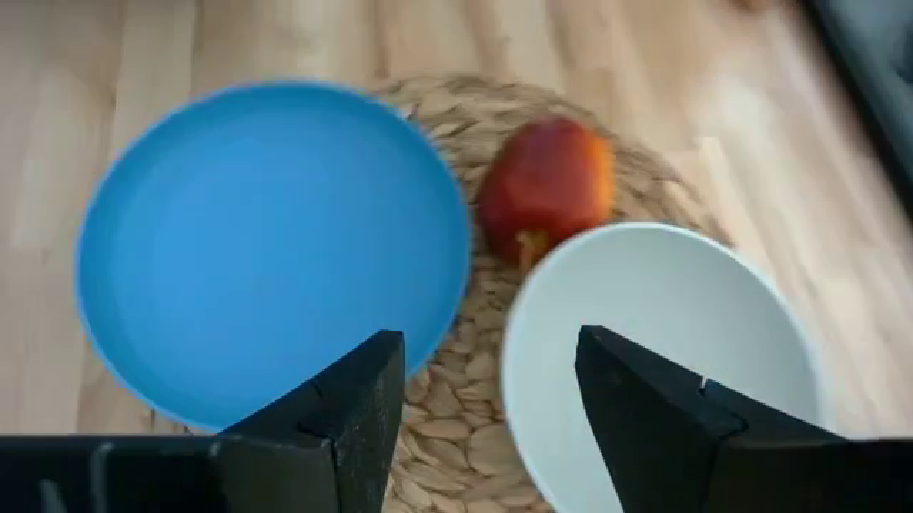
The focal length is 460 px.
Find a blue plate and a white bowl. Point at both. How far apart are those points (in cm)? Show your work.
Blue plate: at (274, 240), depth ≈ 26.4 cm
White bowl: at (642, 278), depth ≈ 23.7 cm
Difference across the image ≈ 20.1 cm
Depth difference = 26.4 - 23.7 = 2.7 cm
Total distance = sqrt(difference across the image^2 + depth difference^2) = sqrt(20.1^2 + 2.7^2) = 20.3 cm
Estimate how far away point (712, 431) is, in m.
0.061
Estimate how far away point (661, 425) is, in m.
0.073
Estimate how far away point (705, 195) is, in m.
0.340
